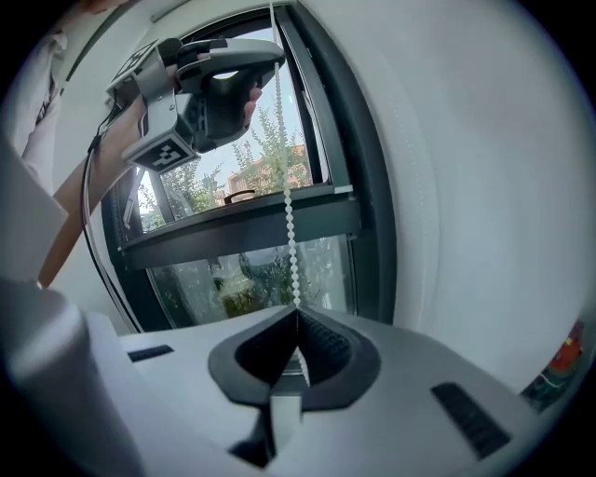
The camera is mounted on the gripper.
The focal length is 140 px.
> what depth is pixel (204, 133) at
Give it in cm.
11.0 cm
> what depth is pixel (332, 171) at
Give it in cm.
22.2 cm
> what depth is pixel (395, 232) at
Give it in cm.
19.6 cm
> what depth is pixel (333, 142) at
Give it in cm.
21.3 cm
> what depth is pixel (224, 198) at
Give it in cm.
47.6 cm
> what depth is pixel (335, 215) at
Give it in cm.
24.9 cm
